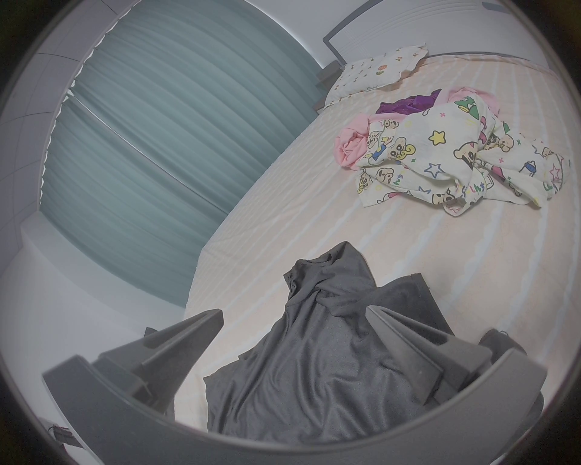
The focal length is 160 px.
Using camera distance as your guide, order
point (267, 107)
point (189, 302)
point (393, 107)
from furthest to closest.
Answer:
1. point (267, 107)
2. point (189, 302)
3. point (393, 107)

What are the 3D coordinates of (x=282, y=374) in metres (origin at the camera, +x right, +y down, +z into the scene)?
(-0.013, 0.230, 0.202)

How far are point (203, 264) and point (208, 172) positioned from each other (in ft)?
2.710

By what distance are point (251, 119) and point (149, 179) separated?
1.099 m

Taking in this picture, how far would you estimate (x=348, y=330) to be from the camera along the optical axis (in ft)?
0.600

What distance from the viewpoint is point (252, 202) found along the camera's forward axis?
863 mm

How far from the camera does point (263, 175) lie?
1075mm

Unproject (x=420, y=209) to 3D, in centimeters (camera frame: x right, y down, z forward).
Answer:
(20.9, -3.7, 20.6)

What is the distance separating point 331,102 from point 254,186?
805 millimetres

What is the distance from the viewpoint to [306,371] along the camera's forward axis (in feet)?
0.601

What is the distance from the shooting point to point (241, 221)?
0.824 m

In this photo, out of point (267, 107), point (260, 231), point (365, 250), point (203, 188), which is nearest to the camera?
point (365, 250)

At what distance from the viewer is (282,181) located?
2.314ft

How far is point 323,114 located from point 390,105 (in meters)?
0.791

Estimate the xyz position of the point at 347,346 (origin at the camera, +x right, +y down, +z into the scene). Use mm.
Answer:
(76, 151, 174)

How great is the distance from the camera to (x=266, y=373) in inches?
8.63

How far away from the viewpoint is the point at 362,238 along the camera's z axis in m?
0.263

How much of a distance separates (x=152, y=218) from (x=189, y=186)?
0.567 metres

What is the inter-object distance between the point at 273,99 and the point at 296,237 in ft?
4.552

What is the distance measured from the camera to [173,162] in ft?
3.664

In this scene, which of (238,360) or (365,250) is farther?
(238,360)

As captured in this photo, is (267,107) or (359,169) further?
(267,107)

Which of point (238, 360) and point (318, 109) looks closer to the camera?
point (238, 360)
